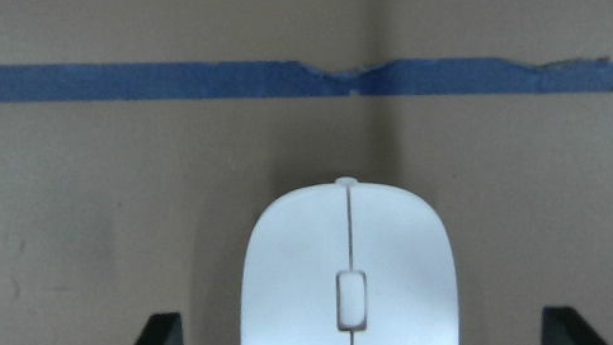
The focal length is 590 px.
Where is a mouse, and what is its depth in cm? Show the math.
Position in the image: (350, 312)
Opposite edges: (241, 296), (457, 296)
Apparent size = 457 - 241 = 216 px
Real size ≈ 5.5 cm
Depth = focal length · real size / apparent size = 590 · 5.5 / 216 = 15.0 cm
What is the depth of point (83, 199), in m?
0.16
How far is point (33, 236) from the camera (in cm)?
16.5
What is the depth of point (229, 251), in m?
0.17
